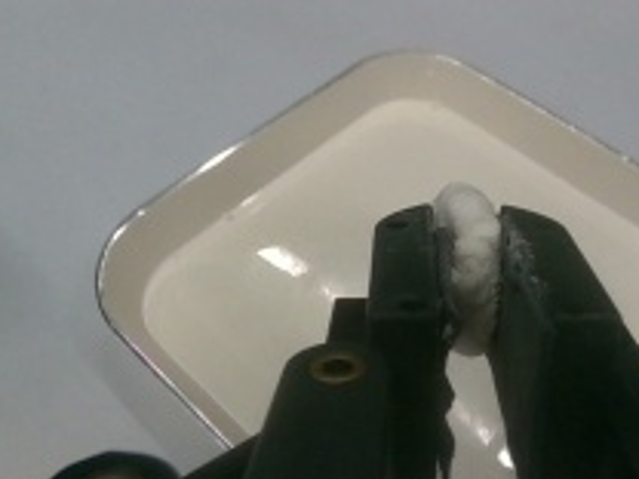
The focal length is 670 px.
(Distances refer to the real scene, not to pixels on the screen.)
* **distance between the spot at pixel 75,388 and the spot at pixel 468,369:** 4.3 inches
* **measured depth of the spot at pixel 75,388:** 7.5 inches
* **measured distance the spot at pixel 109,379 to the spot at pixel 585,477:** 5.8 inches
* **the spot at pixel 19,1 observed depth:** 11.7 inches
